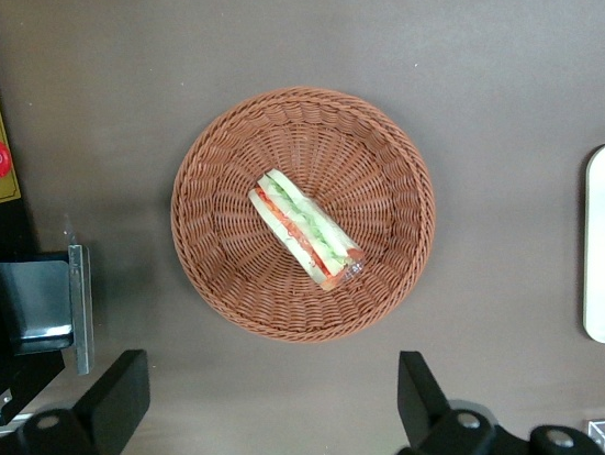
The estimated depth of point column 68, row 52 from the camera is 48 cm.
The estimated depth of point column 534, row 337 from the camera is 57 cm.
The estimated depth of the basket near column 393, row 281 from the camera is 50 cm.
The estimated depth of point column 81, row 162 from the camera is 52 cm.
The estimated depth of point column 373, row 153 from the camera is 49 cm.
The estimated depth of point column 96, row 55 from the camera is 48 cm.
